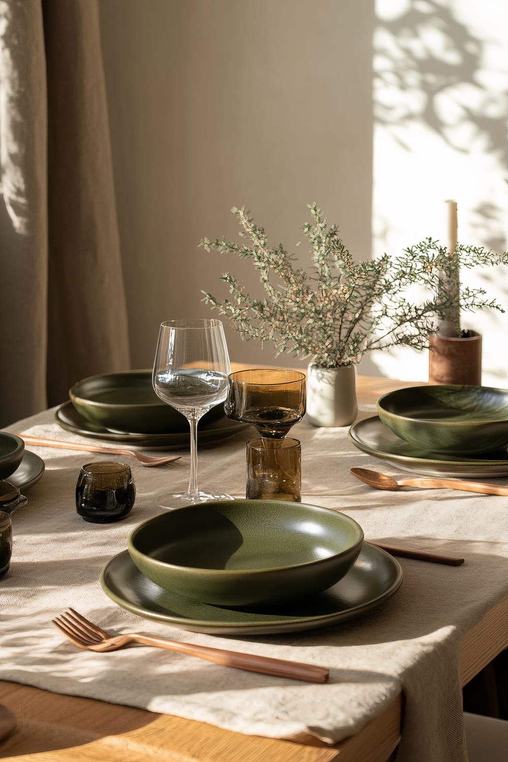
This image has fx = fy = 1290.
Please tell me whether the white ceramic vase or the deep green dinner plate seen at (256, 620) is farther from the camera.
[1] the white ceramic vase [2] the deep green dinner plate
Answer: [1]
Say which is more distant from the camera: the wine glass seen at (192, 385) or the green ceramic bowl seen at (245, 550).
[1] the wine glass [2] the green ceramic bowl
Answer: [1]
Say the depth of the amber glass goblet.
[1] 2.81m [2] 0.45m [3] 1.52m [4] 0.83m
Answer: [3]
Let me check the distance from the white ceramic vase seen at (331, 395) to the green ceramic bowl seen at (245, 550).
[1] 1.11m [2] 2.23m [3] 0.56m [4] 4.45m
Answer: [3]
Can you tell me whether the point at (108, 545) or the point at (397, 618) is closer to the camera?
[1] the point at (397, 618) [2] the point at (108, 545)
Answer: [1]
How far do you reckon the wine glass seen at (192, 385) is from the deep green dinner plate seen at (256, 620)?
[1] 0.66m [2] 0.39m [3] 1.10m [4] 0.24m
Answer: [2]
